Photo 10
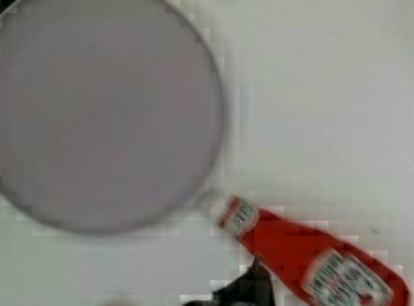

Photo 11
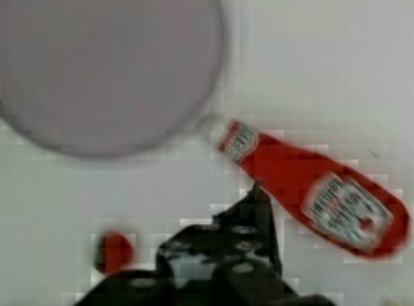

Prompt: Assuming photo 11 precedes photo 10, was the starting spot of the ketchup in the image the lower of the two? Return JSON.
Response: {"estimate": "no"}

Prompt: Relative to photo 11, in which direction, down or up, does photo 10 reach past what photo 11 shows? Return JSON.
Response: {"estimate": "up"}

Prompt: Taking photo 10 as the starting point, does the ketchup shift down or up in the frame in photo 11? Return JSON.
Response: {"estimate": "up"}

